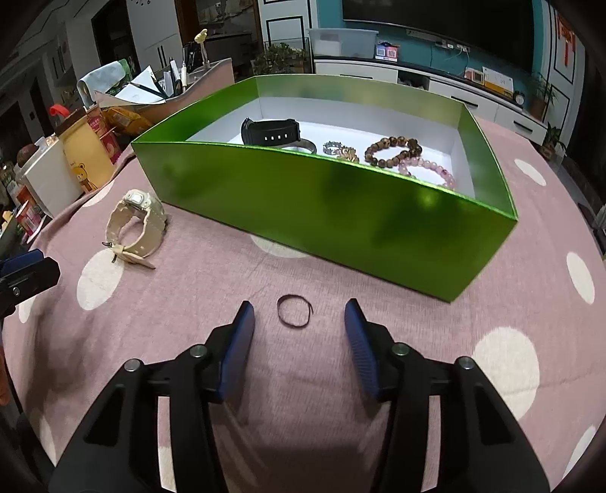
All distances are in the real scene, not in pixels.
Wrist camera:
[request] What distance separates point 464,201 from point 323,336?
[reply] 3.8 inches.
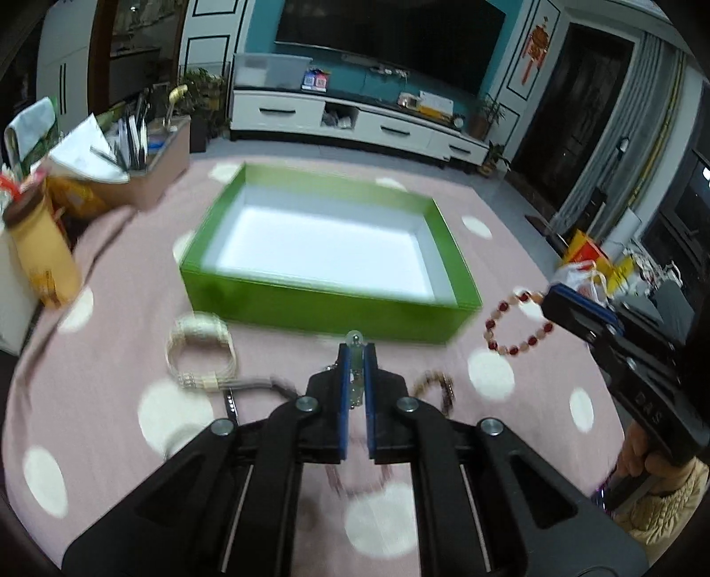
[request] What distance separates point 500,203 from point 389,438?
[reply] 93.0 inches.
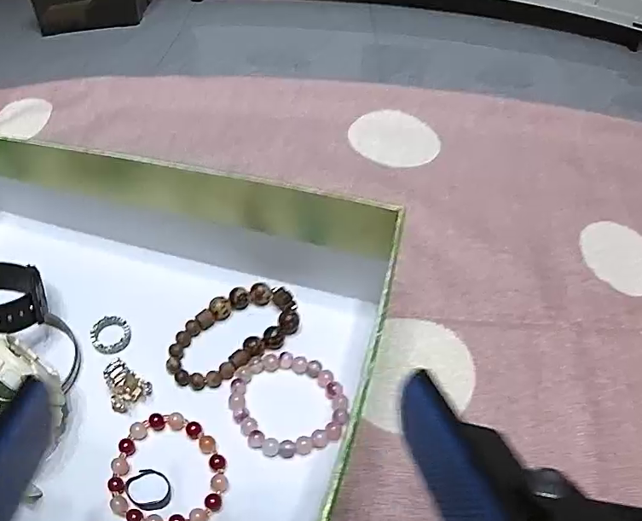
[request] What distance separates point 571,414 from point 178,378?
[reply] 8.3 inches.
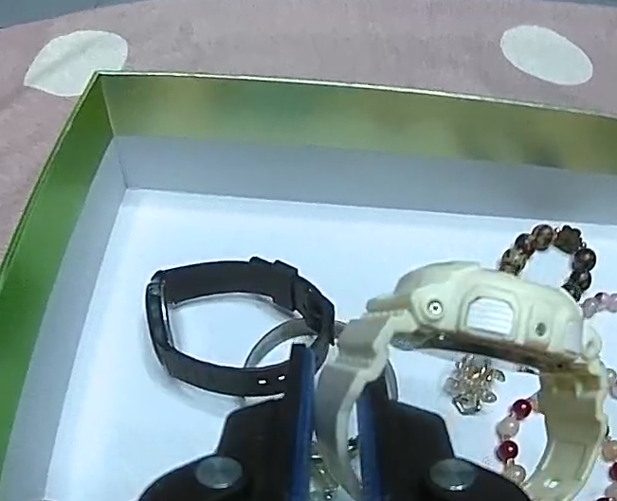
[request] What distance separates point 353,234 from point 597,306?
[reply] 4.8 inches.
